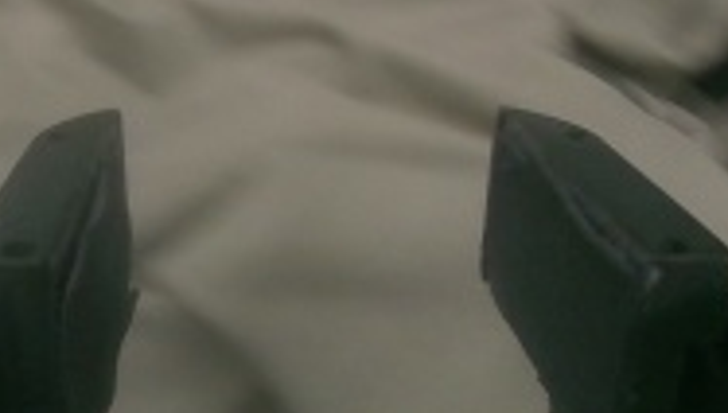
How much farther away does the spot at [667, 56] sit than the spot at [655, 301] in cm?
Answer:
By about 19.1 cm.
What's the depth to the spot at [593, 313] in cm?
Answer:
8.3 cm or so.
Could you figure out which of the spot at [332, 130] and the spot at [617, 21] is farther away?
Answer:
The spot at [617, 21] is further away.
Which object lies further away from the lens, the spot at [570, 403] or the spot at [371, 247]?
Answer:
The farther one is the spot at [371, 247].
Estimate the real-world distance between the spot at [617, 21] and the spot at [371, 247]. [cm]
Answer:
It's about 12.2 cm.
